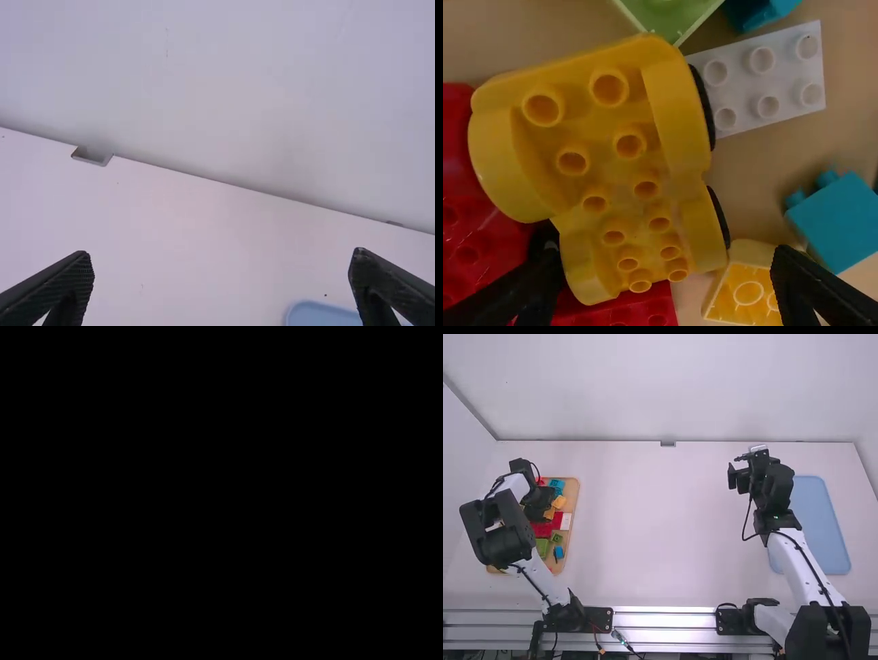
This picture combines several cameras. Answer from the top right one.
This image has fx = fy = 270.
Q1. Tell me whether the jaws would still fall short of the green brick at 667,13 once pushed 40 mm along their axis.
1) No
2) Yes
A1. 1

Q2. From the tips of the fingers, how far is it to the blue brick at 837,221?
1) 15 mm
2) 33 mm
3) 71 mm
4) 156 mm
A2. 3

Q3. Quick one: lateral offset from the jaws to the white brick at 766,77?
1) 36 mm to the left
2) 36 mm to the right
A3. 2

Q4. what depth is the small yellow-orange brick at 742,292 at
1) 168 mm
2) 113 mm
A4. 2

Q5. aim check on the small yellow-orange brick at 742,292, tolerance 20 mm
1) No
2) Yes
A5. 1

